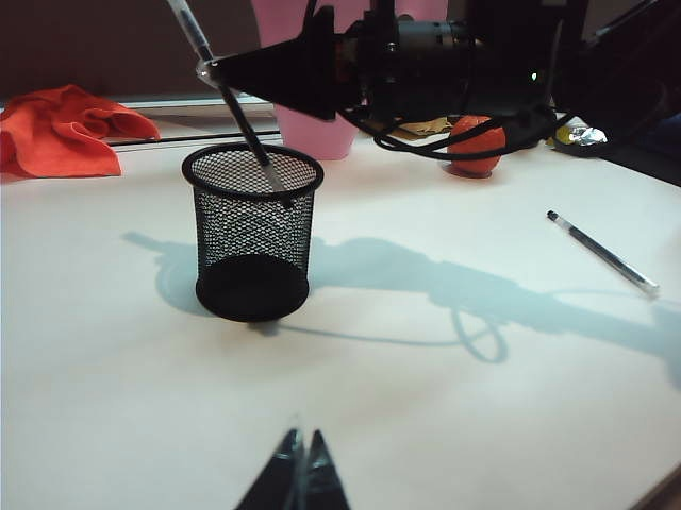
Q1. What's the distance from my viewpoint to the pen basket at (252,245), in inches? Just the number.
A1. 12

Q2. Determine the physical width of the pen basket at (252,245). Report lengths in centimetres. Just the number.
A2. 8

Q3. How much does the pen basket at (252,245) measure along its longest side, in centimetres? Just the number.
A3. 12

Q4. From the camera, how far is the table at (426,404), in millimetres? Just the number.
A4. 292

